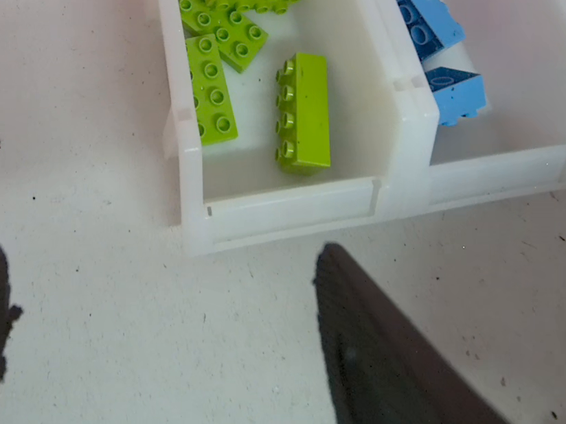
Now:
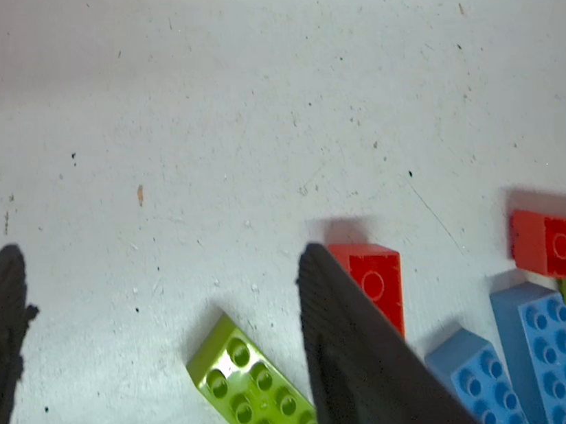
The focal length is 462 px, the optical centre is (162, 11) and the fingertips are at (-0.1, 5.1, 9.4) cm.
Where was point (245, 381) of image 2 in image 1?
out of view
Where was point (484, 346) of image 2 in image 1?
out of view
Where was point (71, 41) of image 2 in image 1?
[154, 312]
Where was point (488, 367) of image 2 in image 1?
out of view
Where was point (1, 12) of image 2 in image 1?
[81, 291]
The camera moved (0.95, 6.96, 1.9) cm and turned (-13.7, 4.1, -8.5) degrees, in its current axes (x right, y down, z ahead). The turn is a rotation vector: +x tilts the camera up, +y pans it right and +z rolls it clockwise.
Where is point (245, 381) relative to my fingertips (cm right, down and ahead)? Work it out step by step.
Same point in image 1: out of view, so can't triangulate
Depth by eye ~ 22.3 cm
Right of the camera ~ 4.0 cm
Down from the camera ~ 16.7 cm
Offset = (right, down, depth) - fingertips = (4.0, 16.7, 22.3) - (-0.1, 5.1, 9.4) = (4.1, 11.6, 12.9) cm
Between the fingers? no
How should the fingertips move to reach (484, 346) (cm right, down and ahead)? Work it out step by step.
Same point in image 1: out of view, so can't triangulate
Depth by eye ~ 25.2 cm
Right of the camera ~ 17.6 cm
Down from the camera ~ 17.2 cm
Offset = (right, down, depth) - fingertips = (17.6, 17.2, 25.2) - (-0.1, 5.1, 9.4) = (17.7, 12.1, 15.8) cm
Between the fingers? no
